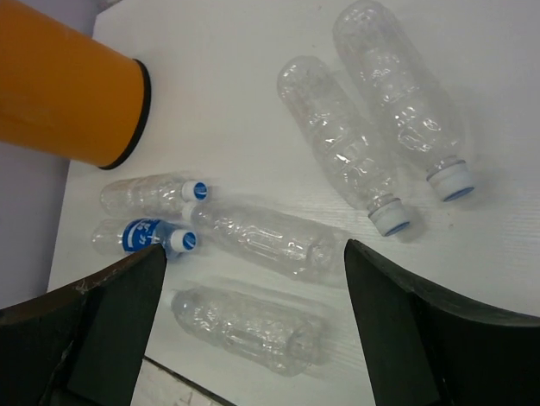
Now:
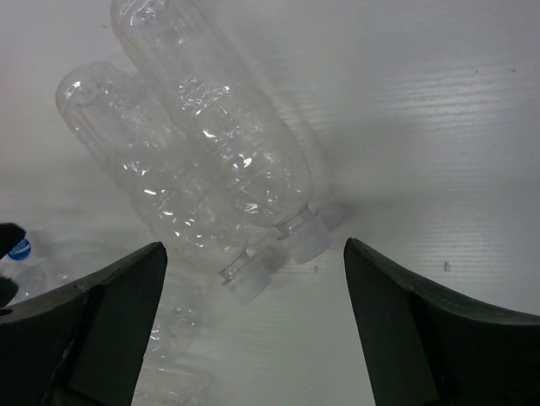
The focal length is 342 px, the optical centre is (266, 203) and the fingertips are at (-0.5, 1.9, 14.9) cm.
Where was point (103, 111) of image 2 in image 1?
[304, 88]
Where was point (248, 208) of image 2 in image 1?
[405, 146]
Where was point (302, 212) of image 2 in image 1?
[450, 157]
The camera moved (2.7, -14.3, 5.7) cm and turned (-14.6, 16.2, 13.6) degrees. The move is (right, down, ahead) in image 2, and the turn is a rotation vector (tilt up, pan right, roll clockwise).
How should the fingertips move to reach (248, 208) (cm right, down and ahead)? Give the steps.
In image 1: (405, 146)
Lens distortion: small
With the camera's turn undone = (405, 146) rotated by (14.6, -16.2, -13.6) degrees = (281, 36)
Disparity in y = 36 - 208 = -172 px
Pixels from centre = 36 - 203 = -167 px
Depth = (focal length * move down - pixels from centre * move ahead) / disparity = (342 * (-14.3) - (-167) * 5.7) / (-172) = (-4890.6 - (-951.9)) / (-172) = -3938.7 / (-172) = 22.9 cm
Right of the camera = (x - centre x) * depth / focal length = (248 - 266) * 22.9 / 342 = -1.2 cm
Down from the camera = (y - centre y) * depth / focal length = (208 - 203) * 22.9 / 342 = 0.3 cm
From the fingertips = (right, down, depth) - fingertips = (-1.2, 0.3, 22.9) - (-0.5, 1.9, 14.9) = (-0.7, -1.6, 8.0) cm
Between the fingers? no
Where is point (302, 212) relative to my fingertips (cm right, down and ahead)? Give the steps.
In image 1: (450, 157)
Lens distortion: small
With the camera's turn undone = (450, 157) rotated by (14.6, -16.2, -13.6) degrees = (324, 42)
Disparity in y = 42 - 212 = -170 px
Pixels from centre = 42 - 203 = -161 px
Depth = (focal length * move down - pixels from centre * move ahead) / disparity = (342 * (-14.3) - (-161) * 5.7) / (-170) = (-4890.6 - (-917.7)) / (-170) = -3972.9 / (-170) = 23.4 cm
Right of the camera = (x - centre x) * depth / focal length = (302 - 266) * 23.4 / 342 = 2.5 cm
Down from the camera = (y - centre y) * depth / focal length = (212 - 203) * 23.4 / 342 = 0.6 cm
From the fingertips = (right, down, depth) - fingertips = (2.5, 0.6, 23.4) - (-0.5, 1.9, 14.9) = (3.0, -1.3, 8.5) cm
Between the fingers? no
